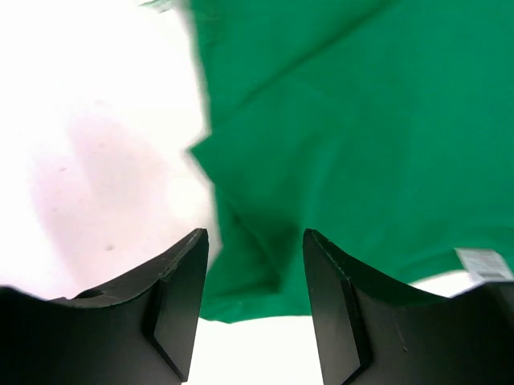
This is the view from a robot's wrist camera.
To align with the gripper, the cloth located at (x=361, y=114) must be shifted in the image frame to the left.
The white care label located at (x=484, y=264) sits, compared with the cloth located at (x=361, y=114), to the right in the photo.
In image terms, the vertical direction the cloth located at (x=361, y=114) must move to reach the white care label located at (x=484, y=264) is down.
